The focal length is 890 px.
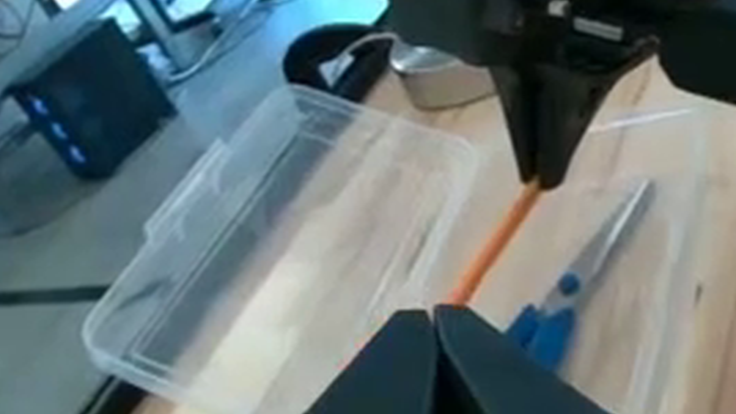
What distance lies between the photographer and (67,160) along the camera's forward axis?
3.36m

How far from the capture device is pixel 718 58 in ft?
0.92

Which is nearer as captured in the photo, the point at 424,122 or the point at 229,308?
the point at 229,308

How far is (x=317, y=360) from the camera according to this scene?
470mm

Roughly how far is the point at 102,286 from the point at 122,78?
43.64 inches

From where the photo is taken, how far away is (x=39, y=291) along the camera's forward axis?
2.80m

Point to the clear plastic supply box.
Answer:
(292, 231)

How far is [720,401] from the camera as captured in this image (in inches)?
12.93

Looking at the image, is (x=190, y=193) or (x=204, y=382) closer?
(x=190, y=193)

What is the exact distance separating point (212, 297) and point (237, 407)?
12.3 centimetres

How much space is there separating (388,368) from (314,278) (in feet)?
1.48

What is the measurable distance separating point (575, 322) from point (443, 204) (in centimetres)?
15.1

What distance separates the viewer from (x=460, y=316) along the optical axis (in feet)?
0.34

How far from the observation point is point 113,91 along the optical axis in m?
3.40

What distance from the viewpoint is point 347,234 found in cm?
55.9

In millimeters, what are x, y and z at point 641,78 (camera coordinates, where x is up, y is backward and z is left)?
(78, -537, -164)

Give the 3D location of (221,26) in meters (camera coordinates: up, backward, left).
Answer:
(0.845, -4.132, 0.686)

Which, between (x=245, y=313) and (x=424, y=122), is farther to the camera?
(x=424, y=122)
